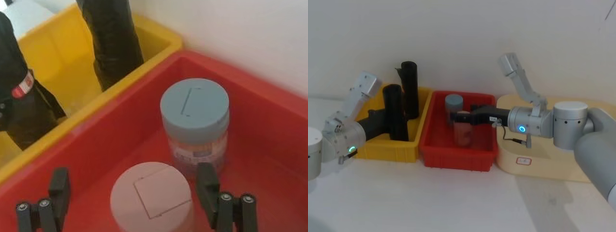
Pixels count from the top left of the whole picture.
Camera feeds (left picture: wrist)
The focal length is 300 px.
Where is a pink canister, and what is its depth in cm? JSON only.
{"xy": [151, 203], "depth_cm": 17.7}
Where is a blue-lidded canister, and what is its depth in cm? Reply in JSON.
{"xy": [195, 121], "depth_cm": 20.7}
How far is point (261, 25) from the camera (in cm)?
22.2
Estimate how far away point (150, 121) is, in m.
0.293
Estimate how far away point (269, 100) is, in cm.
22.4
